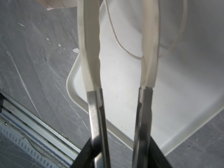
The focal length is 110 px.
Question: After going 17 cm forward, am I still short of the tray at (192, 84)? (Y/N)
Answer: N

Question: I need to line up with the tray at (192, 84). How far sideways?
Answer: Just about 0.110 m to the right.

